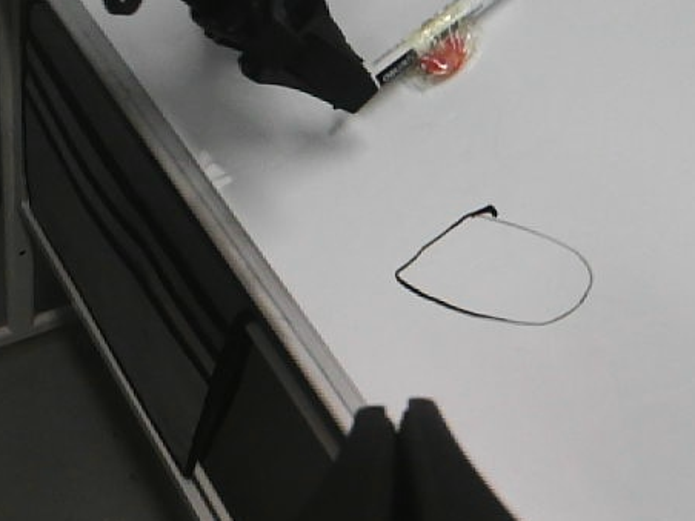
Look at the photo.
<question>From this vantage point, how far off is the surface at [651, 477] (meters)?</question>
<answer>0.364 meters.</answer>
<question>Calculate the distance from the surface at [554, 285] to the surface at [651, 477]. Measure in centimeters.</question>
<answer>10.7 centimeters.</answer>
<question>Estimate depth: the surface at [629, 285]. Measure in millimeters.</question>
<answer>389 millimeters.</answer>
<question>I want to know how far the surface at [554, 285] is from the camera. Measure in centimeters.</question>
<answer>40.2 centimeters.</answer>
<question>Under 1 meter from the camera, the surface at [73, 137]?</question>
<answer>Yes.</answer>
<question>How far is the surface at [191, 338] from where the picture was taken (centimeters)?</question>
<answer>65.9 centimeters.</answer>
